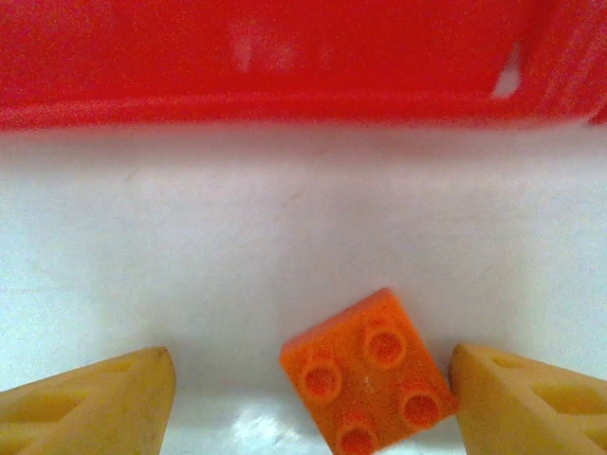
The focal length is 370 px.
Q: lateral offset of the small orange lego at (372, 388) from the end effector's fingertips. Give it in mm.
Something like 14 millimetres right.

